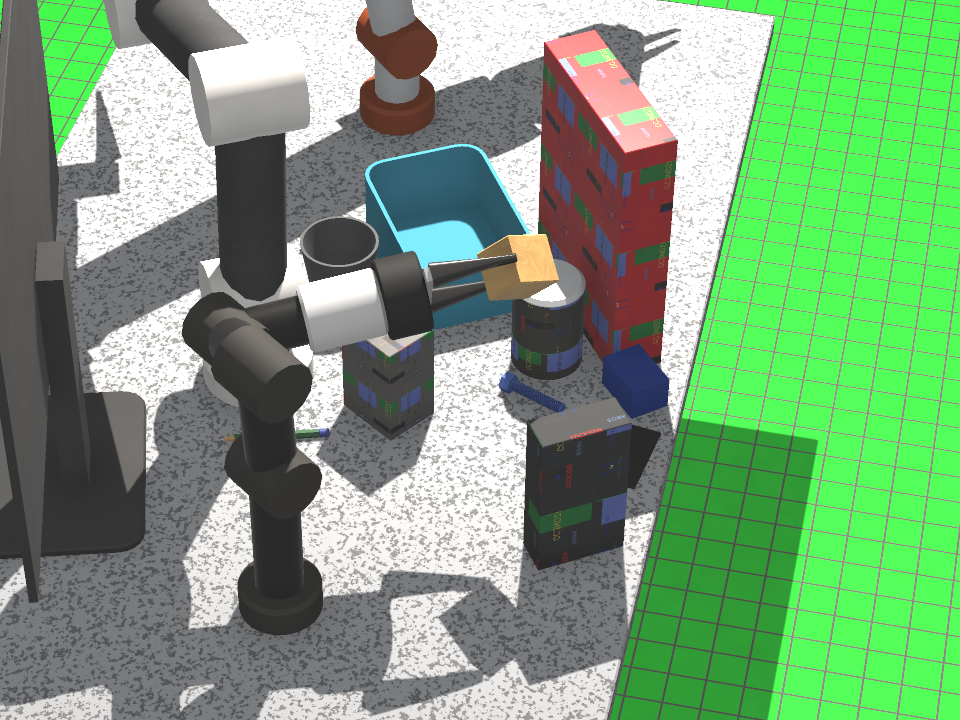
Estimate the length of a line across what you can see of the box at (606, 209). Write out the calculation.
Physical span ≈ 32.2 cm
Endpoints: (602, 360), (612, 53)
Apparent span = sqrt((612 - 602)^2 + (360 - 53)^2) = 307 px
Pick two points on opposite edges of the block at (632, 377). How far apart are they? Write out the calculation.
Physical span ≈ 7.3 cm
Endpoints: (612, 353), (658, 408)
Apparent span = sqrt((658 - 612)^2 + (408 - 353)^2) = 72 px
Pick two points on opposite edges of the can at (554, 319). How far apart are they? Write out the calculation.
Physical span ≈ 7.2 cm
Endpoints: (512, 318), (583, 321)
Apparent span = sqrt((583 - 512)^2 + (321 - 318)^2) = 71 px
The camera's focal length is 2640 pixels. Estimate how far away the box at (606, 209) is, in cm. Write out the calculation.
Depth = focal length * physical span / apparent span = 2640 * 32.2 / 307 = 276.9 cm
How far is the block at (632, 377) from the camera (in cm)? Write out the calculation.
Depth = focal length * physical span / apparent span = 2640 * 7.3 / 72 = 267.7 cm
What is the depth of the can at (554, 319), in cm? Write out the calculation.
Depth = focal length * physical span / apparent span = 2640 * 7.2 / 71 = 267.7 cm
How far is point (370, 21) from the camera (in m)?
2.955
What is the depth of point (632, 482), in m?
2.622
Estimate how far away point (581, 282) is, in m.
2.677
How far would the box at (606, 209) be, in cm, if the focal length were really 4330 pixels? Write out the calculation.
Depth = focal length * physical span / apparent span = 4330 * 32.2 / 307 = 454.2 cm
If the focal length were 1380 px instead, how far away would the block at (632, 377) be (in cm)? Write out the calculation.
Depth = focal length * physical span / apparent span = 1380 * 7.3 / 72 = 139.9 cm
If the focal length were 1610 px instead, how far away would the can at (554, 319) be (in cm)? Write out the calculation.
Depth = focal length * physical span / apparent span = 1610 * 7.2 / 71 = 163.3 cm
